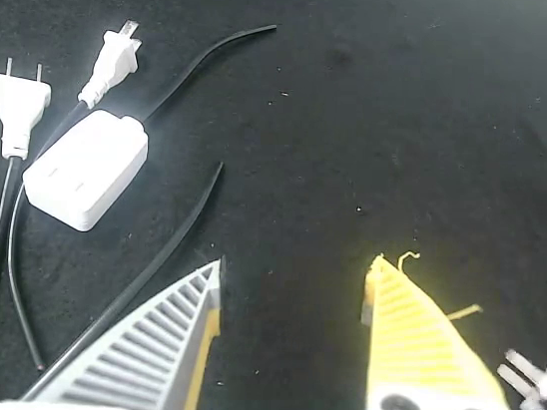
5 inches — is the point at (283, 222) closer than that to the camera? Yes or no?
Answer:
No
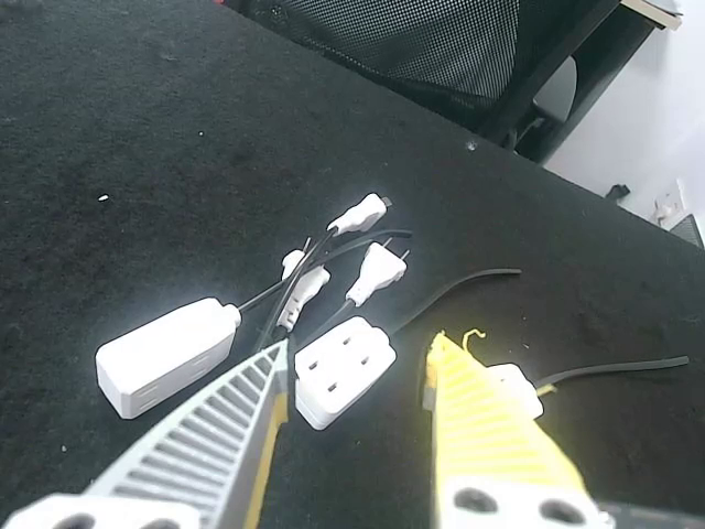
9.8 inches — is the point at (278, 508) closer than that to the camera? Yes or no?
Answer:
Yes
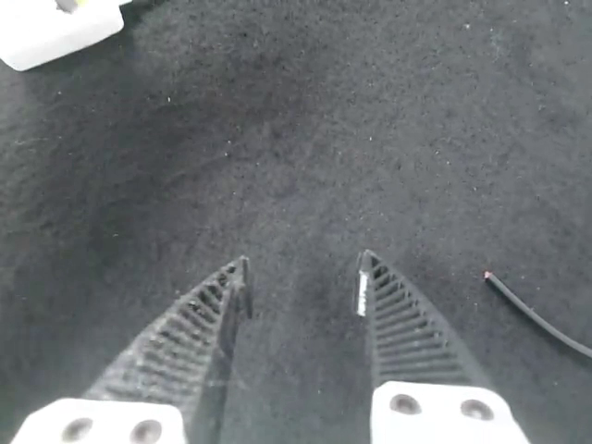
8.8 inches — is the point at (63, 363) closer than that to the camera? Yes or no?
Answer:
Yes
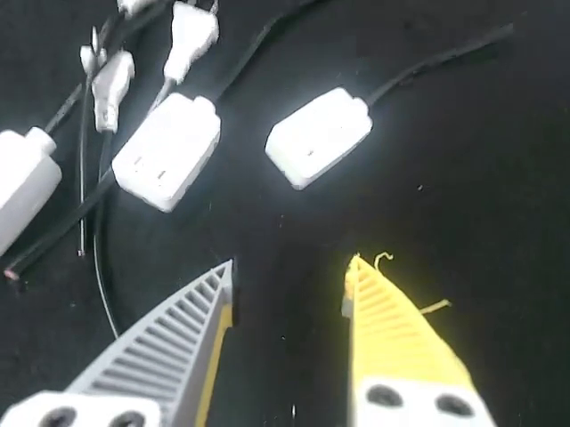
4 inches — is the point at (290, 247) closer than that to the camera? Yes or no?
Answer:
No
